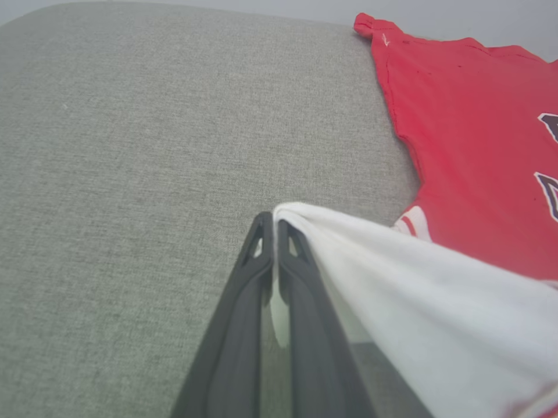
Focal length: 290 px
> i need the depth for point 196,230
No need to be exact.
15 cm
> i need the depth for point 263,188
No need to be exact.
17 cm
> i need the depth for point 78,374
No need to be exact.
12 cm
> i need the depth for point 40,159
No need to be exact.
17 cm
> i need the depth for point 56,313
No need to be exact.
13 cm
